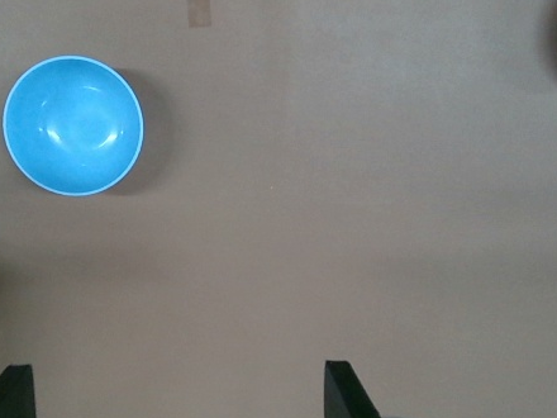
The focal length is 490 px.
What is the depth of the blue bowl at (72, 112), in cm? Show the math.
Real size ≈ 13.6 cm
Opposite edges: (72, 56), (72, 195)
Size in pixels = 195 − 56 = 139 px
Distance = focal length × real size ÷ size in pixels = 490 × 13.6 ÷ 139 = 47.9 cm
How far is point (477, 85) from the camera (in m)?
0.53
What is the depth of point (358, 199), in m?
0.55
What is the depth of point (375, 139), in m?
0.54
